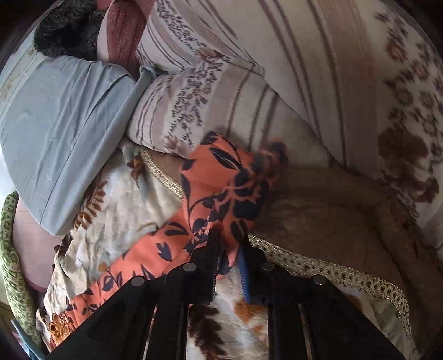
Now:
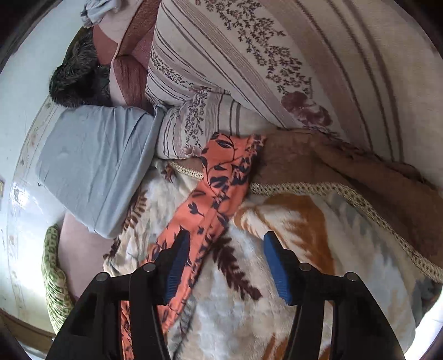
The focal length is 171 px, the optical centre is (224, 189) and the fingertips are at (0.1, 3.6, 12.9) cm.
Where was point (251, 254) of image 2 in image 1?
[249, 345]
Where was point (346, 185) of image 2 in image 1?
[403, 292]
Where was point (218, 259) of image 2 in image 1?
[197, 333]
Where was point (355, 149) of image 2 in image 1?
[421, 238]
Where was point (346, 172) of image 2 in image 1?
[407, 272]
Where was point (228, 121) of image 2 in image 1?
[251, 118]
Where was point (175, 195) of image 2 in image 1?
[139, 206]
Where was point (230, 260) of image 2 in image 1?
[214, 340]
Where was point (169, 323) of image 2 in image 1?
out of view
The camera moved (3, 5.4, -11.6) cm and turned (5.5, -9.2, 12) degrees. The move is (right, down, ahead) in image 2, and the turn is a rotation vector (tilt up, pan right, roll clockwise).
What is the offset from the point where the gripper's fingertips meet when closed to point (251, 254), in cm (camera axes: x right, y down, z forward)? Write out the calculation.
Match in image 1: (249, 345)
Lens distortion: too large to triangulate
Estimated depth ≈ 19.6 cm
Right of the camera ≈ 3.3 cm
Down from the camera ≈ 7.8 cm
Offset = (right, down, depth) - fingertips = (3.3, 7.8, 19.6) - (0.1, 3.6, 12.9) = (3.2, 4.2, 6.7) cm
Between the fingers? no
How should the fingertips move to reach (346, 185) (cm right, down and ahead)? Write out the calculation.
Match in image 1: (403, 292)
Lens distortion: too large to triangulate
Estimated depth ≈ 14.2 cm
Right of the camera ≈ 12.3 cm
Down from the camera ≈ -0.5 cm
Offset = (right, down, depth) - fingertips = (12.3, -0.5, 14.2) - (0.1, 3.6, 12.9) = (12.2, -4.1, 1.3) cm
Between the fingers? no
